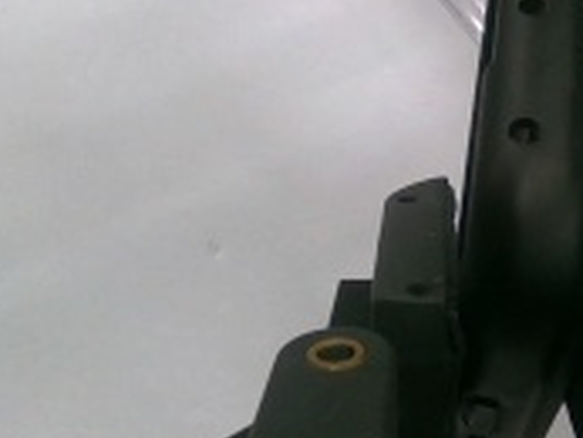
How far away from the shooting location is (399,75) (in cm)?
32.2

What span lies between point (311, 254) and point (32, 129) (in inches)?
4.08

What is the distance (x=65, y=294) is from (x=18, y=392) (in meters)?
0.032

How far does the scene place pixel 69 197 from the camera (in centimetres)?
26.1

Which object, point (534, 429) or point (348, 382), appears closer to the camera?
point (348, 382)

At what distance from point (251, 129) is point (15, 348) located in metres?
0.113

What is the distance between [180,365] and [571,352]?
18.0 cm

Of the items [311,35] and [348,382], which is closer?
[348,382]

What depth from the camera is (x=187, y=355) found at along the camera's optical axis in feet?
0.812

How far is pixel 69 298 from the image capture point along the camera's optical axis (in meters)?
0.246

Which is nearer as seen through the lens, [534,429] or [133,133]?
[534,429]

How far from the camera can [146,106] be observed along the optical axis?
28.3cm

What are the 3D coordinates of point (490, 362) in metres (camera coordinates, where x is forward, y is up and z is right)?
(0.084, -0.017, 0.023)

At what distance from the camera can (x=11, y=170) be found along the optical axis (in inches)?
10.21

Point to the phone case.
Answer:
[534,146]

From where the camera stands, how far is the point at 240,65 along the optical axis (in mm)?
302

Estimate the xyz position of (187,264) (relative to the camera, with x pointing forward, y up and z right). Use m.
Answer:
(0.261, -0.016, -0.034)

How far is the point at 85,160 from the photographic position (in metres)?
0.268
